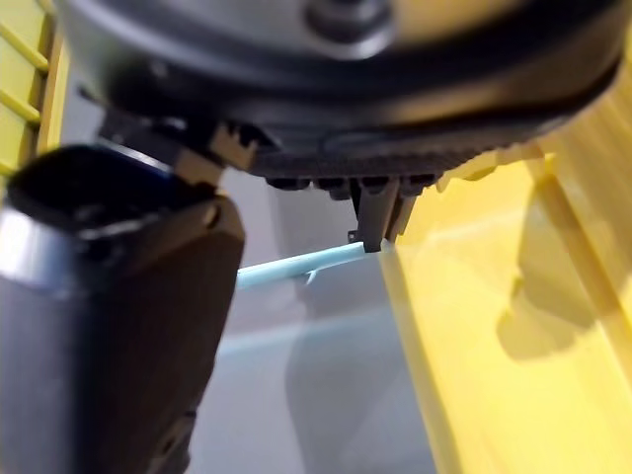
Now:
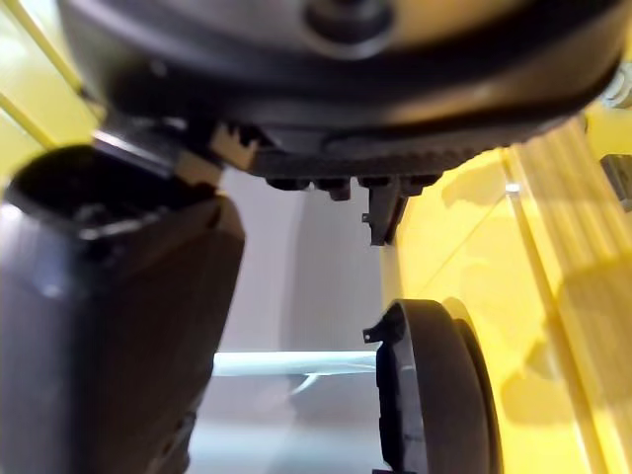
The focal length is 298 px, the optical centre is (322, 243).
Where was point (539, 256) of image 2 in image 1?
out of view
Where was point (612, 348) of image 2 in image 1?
out of view
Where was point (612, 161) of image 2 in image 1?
out of view
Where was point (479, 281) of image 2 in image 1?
out of view
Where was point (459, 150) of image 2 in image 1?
on the gripper
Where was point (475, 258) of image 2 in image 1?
out of view
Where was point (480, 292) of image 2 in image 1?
out of view
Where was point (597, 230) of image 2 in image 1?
out of view
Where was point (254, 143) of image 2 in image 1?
on the gripper
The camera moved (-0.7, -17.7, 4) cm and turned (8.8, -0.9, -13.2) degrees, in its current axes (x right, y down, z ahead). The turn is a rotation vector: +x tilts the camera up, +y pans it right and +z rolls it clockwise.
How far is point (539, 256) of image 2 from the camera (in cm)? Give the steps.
Same point in image 1: out of view, so can't triangulate
Depth: about 13.4 cm
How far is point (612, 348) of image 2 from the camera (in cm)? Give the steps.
Same point in image 1: out of view, so can't triangulate
Depth: about 10.0 cm
